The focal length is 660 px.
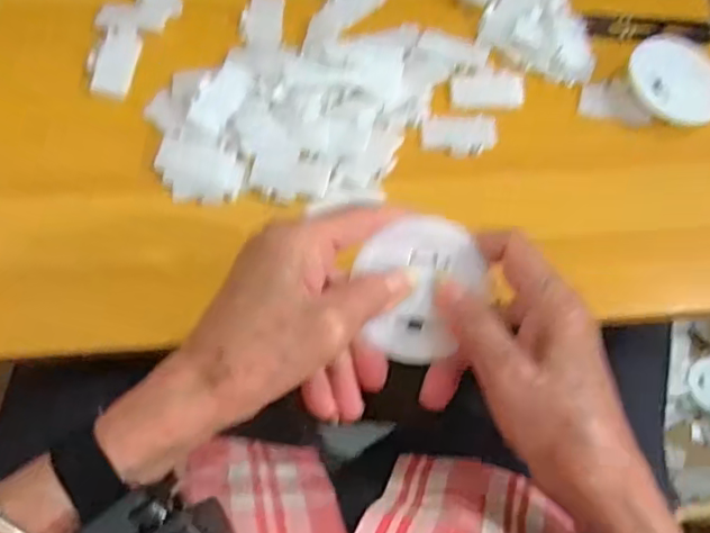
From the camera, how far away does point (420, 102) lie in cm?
43.3

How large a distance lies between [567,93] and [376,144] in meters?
0.133

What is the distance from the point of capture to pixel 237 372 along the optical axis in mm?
263

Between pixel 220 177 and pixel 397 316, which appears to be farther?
pixel 220 177

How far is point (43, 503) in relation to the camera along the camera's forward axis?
0.254 m

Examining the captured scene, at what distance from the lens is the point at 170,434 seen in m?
0.263

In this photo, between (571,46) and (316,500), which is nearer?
(316,500)

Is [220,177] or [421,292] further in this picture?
[220,177]

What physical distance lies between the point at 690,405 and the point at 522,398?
25.52 inches

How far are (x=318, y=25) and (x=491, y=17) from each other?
0.121 metres

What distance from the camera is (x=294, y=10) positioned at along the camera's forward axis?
1.536ft

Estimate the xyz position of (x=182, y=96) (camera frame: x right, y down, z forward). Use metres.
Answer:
(-0.112, -0.111, 0.438)

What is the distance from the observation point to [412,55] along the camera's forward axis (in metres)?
0.449

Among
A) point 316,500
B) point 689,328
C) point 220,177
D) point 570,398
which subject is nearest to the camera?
point 570,398

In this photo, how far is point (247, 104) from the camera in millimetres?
431

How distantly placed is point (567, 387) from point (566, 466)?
0.103 ft

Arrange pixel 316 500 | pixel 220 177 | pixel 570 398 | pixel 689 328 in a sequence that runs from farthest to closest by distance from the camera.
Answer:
pixel 689 328
pixel 220 177
pixel 316 500
pixel 570 398

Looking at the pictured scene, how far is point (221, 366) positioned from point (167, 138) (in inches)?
8.17

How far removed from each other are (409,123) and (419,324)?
0.161 metres

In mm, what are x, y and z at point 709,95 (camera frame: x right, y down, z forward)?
(231, -112, 420)

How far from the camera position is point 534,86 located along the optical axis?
17.22 inches

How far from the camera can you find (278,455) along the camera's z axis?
350mm

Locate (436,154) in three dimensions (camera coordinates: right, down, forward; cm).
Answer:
(5.2, -7.1, 42.1)
